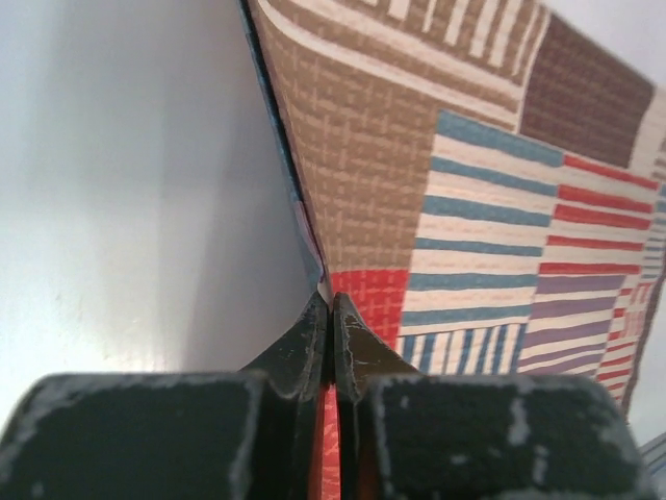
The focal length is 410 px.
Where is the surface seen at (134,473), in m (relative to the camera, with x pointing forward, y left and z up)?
(0.030, 0.015, -0.017)

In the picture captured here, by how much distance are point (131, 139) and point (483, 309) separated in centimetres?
26.3

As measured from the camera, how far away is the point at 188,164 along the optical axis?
0.180 m

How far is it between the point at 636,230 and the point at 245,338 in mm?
433

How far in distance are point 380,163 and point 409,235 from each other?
0.169 feet

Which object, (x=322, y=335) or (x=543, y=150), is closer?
(x=322, y=335)

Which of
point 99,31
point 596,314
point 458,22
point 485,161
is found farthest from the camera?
point 596,314

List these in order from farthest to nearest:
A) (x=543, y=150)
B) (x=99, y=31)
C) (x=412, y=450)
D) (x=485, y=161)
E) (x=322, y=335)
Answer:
(x=543, y=150)
(x=485, y=161)
(x=99, y=31)
(x=322, y=335)
(x=412, y=450)

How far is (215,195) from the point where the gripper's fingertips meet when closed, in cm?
8.0

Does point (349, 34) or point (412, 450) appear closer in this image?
point (412, 450)

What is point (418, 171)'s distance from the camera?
0.814ft

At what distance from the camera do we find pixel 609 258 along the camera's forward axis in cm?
40.8

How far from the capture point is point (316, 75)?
7.87 inches

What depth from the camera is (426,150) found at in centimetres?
24.8

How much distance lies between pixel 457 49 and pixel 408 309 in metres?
0.164

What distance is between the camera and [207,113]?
0.180m

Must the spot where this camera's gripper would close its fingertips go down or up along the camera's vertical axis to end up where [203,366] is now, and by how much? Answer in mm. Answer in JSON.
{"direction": "down", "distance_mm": 39}

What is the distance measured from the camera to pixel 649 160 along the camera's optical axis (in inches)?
16.24

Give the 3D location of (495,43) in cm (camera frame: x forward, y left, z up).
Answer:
(25.8, -10.3, 13.3)

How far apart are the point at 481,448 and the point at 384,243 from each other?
216 millimetres

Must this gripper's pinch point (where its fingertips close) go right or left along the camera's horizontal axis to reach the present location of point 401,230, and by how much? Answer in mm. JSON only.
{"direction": "right", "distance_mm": 43}

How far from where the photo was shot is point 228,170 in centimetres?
19.0

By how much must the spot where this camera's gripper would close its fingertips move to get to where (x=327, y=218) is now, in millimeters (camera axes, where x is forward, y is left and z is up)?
(71, 2, 36)

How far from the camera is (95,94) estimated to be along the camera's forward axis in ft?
0.515

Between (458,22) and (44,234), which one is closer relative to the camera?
(44,234)

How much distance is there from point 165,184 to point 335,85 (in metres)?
0.097

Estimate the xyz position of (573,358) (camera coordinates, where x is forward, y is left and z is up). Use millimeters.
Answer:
(411, -244, -111)
